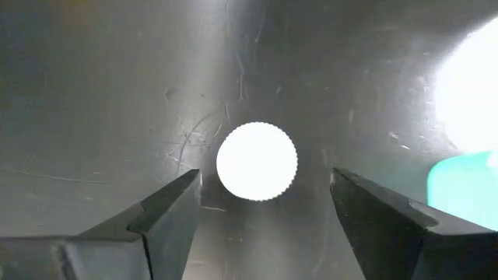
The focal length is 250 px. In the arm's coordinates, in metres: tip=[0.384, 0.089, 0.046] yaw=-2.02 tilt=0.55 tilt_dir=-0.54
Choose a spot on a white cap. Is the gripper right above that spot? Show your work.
White cap: pixel (257, 159)
Spot straight below the gripper: (272, 182)
Offset right in the picture: about -0.007 m
Offset up in the picture: about 0.009 m
Picture right, in the arm's axes = (cos(yaw), sin(yaw)) = (cos(-2.02), sin(-2.02)) = (-0.434, -0.901)
Picture up, in the arm's axes = (-sin(yaw), cos(yaw)) = (0.901, -0.434)
Move = offset right * picture right + offset up * picture up = -0.007 * (-0.434, -0.901) + 0.009 * (0.901, -0.434) = (0.011, 0.002) m
Goal = tip + move = (0.384, 0.089) + (0.011, 0.002) = (0.395, 0.091) m
Distance to move = sqrt(0.011^2 + 0.002^2) = 0.011 m
Lined up (within 0.02 m)? 0.011 < 0.02, so yes
